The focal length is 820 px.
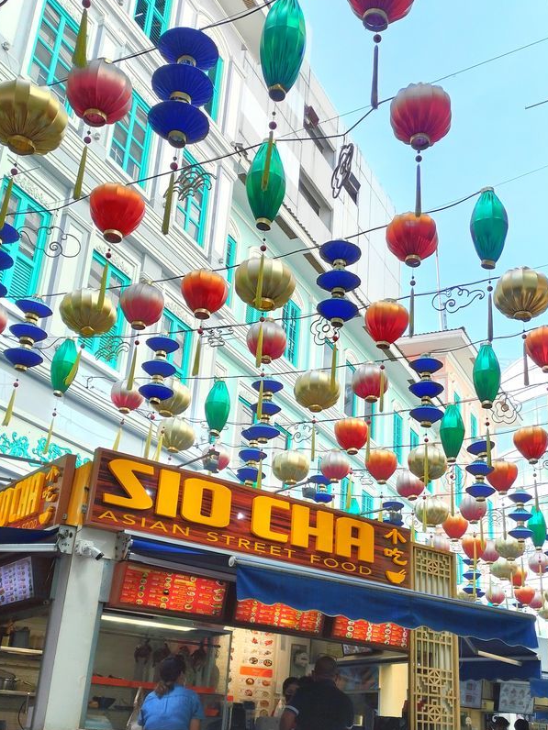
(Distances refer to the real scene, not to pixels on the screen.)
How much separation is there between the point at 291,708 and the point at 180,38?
6.27 m

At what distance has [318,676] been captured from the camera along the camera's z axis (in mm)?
8327

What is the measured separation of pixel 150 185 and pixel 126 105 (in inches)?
401

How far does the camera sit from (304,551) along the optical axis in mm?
9069

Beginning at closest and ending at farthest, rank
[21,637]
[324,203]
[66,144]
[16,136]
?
[16,136], [21,637], [66,144], [324,203]

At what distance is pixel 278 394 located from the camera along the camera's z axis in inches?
851

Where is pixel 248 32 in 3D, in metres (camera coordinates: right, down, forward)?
(-0.63, -8.64, 21.88)

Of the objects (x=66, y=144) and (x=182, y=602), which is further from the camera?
(x=66, y=144)

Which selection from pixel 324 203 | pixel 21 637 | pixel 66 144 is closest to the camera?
pixel 21 637

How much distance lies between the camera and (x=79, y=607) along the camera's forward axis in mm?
7259

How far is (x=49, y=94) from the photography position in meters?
6.88

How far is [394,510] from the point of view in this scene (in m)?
18.3

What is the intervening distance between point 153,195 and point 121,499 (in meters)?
10.4

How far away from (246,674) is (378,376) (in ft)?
18.6

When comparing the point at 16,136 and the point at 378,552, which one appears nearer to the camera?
the point at 16,136

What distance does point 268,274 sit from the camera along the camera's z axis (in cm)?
830

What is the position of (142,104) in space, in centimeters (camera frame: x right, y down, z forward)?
(-273, -547, 1779)

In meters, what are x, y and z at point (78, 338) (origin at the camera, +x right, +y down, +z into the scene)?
(-3.46, -0.45, 14.89)

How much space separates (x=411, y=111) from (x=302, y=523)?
4601 millimetres

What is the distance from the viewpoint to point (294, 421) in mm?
22475

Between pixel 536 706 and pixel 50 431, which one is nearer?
pixel 50 431

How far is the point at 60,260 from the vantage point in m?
15.0

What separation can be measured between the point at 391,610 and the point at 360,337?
65.1 ft
